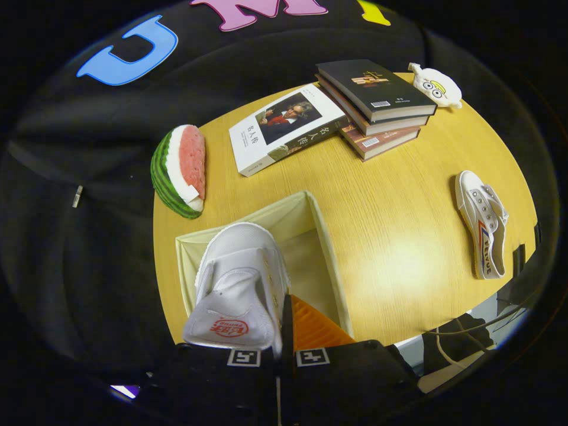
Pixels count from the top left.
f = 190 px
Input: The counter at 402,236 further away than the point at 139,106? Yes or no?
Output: No.
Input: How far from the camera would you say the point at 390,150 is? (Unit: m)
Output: Around 0.352 meters.
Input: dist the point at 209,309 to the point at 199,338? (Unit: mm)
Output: Around 29 millimeters.
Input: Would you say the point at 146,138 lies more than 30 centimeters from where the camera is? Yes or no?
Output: Yes.
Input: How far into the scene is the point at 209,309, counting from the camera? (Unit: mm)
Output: Around 98 millimeters.
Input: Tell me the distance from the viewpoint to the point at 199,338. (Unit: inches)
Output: Around 2.7 inches.
